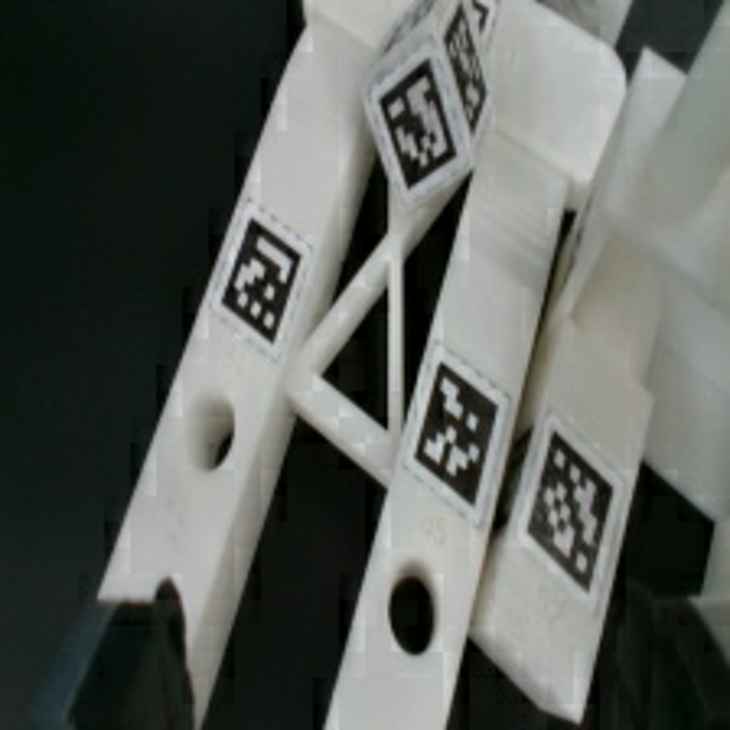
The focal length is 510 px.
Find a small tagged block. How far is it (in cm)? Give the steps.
Pixel: (428, 96)
Endpoints: (366, 99), (486, 104)
Span in pixels = sqrt((486 - 366)**2 + (104 - 99)**2) = 120 px
True span ~ 4.0 cm
Distance = focal length * true span / span in pixels = 510 * 4.0 / 120 = 17.0 cm
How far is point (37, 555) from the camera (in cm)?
18.5
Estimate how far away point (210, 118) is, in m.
0.22
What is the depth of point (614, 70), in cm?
18.8
